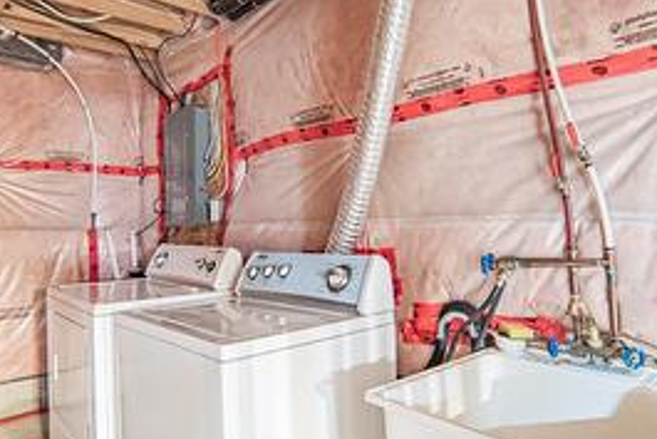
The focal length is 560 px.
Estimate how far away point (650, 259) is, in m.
1.57
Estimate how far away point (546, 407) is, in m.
1.60
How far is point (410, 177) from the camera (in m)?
2.11
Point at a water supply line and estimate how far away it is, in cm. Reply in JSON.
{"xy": [561, 90], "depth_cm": 168.9}
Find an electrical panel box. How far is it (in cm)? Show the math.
Pixel: (187, 167)
Endpoints: (184, 226), (189, 105)
Apparent size = √((189 − 184)² + (226 − 105)²) = 121 px
Actual size ≈ 69.2 cm
Distance = focal length × actual size ÷ apparent size = 560 × 69.2 ÷ 121 = 320.3 cm
